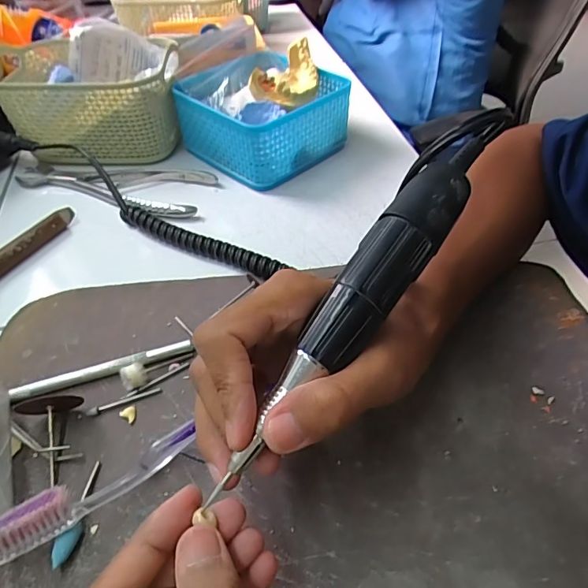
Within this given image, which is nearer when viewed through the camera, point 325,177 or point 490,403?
point 490,403

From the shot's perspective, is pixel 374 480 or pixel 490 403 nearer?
pixel 374 480

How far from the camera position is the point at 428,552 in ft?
0.696

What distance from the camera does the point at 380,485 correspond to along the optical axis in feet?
0.771

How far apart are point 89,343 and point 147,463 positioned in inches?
4.01

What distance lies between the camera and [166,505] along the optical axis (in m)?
0.173

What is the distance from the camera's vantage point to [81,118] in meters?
0.416

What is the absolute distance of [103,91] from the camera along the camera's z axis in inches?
15.63

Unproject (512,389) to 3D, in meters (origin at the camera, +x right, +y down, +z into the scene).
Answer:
(0.128, 0.056, 0.271)

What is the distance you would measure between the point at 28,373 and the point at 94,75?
35.4 centimetres

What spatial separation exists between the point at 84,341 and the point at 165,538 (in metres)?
0.171

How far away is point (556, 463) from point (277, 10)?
829 mm

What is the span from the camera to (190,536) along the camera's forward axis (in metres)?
0.164

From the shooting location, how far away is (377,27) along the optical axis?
97.3cm

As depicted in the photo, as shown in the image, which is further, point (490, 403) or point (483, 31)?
point (483, 31)

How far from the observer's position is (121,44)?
474 mm

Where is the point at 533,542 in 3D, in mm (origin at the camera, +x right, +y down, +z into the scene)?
(111, 115, 215)

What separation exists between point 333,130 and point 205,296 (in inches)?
8.74

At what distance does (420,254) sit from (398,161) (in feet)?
0.954

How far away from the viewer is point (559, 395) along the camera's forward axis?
0.267m

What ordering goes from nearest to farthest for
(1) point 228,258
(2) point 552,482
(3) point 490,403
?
(2) point 552,482, (3) point 490,403, (1) point 228,258

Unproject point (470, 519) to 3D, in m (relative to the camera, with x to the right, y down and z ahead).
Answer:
(0.085, 0.108, 0.222)

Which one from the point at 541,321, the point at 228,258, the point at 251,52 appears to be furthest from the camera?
the point at 251,52
